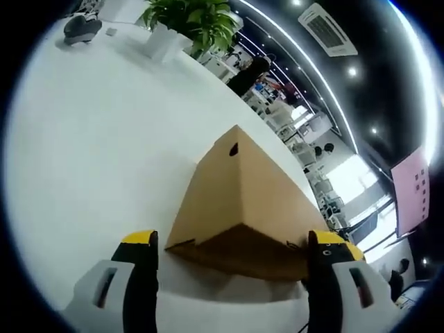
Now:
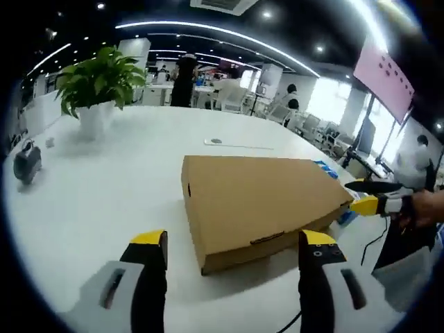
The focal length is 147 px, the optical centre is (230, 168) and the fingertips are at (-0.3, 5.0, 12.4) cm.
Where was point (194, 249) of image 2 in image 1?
[177, 218]
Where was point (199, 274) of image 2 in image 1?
[163, 247]
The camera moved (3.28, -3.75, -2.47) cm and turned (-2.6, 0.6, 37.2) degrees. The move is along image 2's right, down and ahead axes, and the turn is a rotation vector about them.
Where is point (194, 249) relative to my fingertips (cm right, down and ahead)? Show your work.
Same point in image 1: (177, 218)
Lens distortion: too large to triangulate
Estimated depth ≈ 18.0 cm
Right of the camera ≈ -5.1 cm
Down from the camera ≈ 11.4 cm
From the fingertips = (right, down, depth) − fingertips = (-5.1, 11.4, 18.0) − (-0.3, 5.0, 12.4) = (-4.8, 6.4, 5.6) cm
If I closed now, would that point be between the fingertips? no
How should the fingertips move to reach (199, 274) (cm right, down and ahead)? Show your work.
Same point in image 1: (163, 247)
Lens distortion: too large to triangulate
Estimated depth ≈ 15.3 cm
Right of the camera ≈ -4.1 cm
Down from the camera ≈ 13.9 cm
From the fingertips = (right, down, depth) − fingertips = (-4.1, 13.9, 15.3) − (-0.3, 5.0, 12.4) = (-3.8, 8.9, 2.9) cm
If I closed now, would that point be between the fingertips? no
